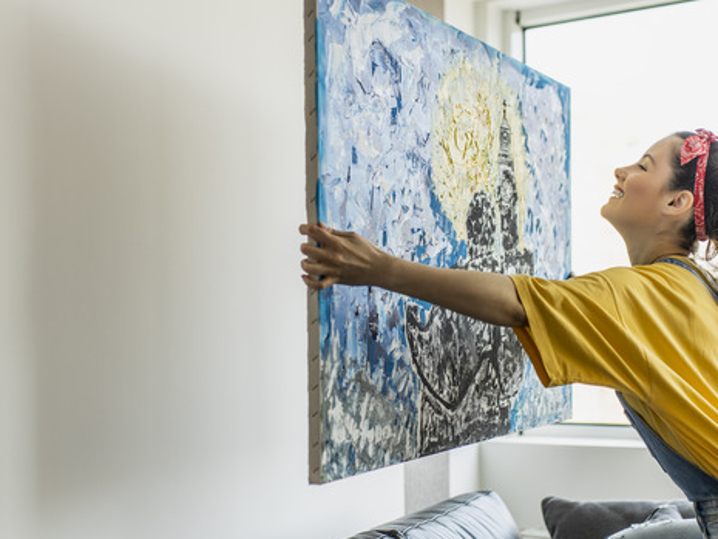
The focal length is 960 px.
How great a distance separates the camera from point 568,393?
8.70 ft

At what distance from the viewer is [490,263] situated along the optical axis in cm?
219

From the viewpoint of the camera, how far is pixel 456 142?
2048 millimetres

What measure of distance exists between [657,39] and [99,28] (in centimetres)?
249

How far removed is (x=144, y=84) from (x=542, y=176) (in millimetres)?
1142

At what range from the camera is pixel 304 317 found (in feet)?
7.46

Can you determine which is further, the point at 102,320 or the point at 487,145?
the point at 487,145

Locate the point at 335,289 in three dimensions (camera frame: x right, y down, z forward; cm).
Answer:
(-4, 3, 164)

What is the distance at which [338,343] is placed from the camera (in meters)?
1.65

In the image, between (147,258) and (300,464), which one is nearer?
(147,258)

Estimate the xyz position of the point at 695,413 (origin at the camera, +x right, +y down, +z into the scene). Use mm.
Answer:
(527, 225, 1506)

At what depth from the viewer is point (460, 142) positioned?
2.07 metres

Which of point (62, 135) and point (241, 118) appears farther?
point (241, 118)

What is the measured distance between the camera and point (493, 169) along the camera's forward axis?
2.21 m

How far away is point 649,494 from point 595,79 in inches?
60.5

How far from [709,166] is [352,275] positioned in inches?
29.7

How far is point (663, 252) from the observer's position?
1.83 metres

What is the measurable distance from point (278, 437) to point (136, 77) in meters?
0.87

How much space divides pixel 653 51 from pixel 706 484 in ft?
7.73

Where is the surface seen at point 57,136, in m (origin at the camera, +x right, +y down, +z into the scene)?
(-0.48, -0.21, 1.55)

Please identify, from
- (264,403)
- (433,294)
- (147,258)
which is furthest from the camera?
(264,403)

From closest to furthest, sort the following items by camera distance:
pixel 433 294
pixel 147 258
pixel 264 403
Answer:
pixel 433 294
pixel 147 258
pixel 264 403

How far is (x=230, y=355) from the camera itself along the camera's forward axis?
1975 mm
